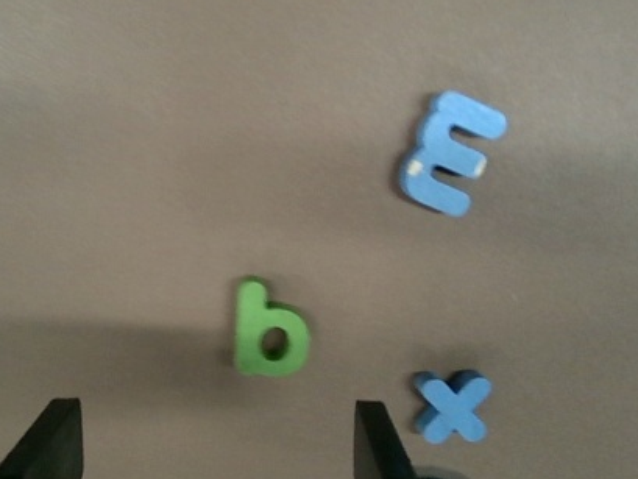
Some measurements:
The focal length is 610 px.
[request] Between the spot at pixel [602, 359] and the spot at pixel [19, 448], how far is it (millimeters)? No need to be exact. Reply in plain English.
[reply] Roughly 198 millimeters in a straight line.
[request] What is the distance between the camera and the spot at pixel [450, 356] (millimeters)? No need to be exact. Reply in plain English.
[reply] That's 221 millimeters.
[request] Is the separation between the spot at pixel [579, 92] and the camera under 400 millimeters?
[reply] Yes.
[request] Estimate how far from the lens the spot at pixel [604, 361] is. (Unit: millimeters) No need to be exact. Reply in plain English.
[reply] Depth: 231 millimeters.
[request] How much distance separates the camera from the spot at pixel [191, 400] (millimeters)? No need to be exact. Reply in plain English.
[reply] About 209 millimeters from the camera.
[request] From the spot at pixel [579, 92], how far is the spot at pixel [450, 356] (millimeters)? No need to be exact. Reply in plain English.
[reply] Roughly 100 millimeters in a straight line.
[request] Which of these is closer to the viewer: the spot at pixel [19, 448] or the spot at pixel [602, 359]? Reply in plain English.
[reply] The spot at pixel [19, 448], by the look of it.
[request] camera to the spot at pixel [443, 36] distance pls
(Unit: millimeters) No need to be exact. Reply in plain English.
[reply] I'd say 198 millimeters.
